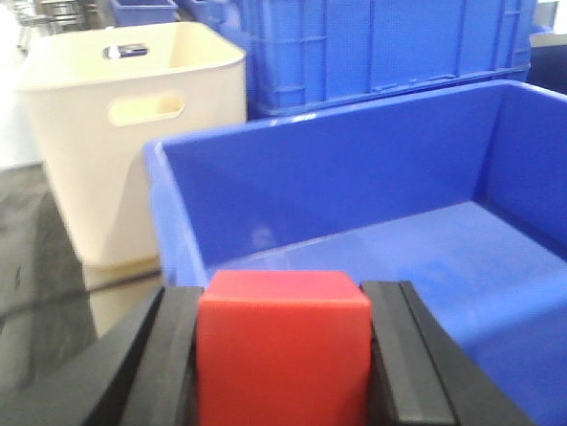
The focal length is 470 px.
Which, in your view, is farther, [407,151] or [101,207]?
[407,151]

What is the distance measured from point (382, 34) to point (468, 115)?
151 millimetres

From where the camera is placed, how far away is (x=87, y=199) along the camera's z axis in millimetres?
539

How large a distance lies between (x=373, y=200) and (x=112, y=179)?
0.32m

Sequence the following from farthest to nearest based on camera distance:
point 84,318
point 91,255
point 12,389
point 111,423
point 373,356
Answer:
point 91,255 > point 84,318 > point 12,389 > point 373,356 > point 111,423

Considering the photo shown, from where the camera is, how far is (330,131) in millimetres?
552

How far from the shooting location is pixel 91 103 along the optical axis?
48.5 centimetres

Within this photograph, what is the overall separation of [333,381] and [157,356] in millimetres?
33

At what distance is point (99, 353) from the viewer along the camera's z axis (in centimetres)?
8.3

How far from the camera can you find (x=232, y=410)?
3.68 inches

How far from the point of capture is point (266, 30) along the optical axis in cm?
54.4

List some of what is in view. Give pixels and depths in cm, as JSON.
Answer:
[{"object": "red cube", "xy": [284, 355], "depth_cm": 9.1}, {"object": "blue bin", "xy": [179, 228], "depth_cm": 34.2}]

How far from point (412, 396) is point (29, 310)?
560mm

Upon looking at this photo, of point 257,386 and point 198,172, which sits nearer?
point 257,386

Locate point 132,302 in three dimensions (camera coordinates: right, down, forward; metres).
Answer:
(-0.168, 0.100, 0.531)

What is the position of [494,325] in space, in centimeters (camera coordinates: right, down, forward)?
(11.1, 5.9, 25.3)

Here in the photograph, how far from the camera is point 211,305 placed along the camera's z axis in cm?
9.0

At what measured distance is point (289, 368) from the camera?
91 mm
